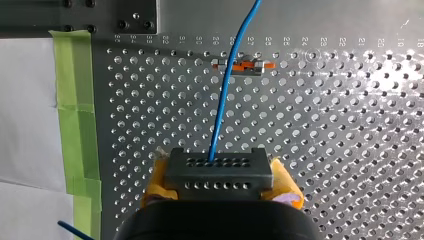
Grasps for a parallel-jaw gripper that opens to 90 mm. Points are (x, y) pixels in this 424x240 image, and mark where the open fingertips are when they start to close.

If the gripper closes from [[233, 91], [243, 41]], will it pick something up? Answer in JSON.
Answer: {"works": true}

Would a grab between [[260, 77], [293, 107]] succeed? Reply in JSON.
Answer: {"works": false, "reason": "finger_hits_object"}

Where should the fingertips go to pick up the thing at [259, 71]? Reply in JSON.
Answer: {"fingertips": [[250, 90], [252, 45]]}

